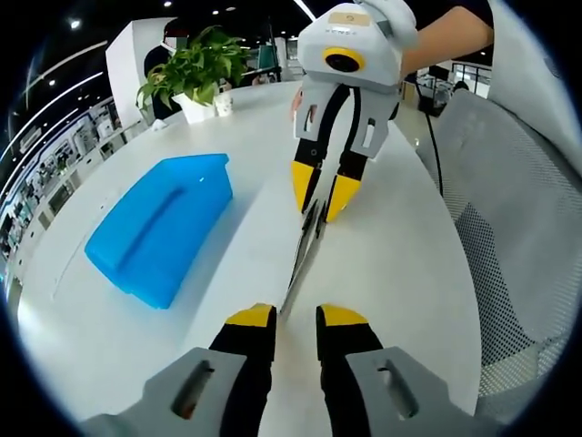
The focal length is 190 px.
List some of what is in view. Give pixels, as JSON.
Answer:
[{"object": "potted plant", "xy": [191, 68]}]

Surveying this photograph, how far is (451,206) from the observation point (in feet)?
0.655

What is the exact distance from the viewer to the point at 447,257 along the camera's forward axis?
0.461 ft

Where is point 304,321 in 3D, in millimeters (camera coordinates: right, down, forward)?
(7, 71, 121)

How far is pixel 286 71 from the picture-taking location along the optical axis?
14.165 ft

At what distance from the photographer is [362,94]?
0.128 meters

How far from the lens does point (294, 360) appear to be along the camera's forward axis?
0.101 metres

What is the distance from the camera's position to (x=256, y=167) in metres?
0.271

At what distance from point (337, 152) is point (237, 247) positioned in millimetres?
213

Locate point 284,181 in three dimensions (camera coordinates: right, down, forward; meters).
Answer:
(-0.013, -0.048, 0.238)

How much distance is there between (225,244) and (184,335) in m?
0.093

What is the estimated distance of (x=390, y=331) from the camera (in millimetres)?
107

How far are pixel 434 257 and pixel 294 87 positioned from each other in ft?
3.889

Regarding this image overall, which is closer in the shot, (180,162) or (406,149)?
(180,162)

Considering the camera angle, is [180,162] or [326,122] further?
[180,162]

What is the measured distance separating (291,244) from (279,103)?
633mm

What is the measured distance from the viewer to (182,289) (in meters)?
0.139

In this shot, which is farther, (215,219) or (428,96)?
(428,96)
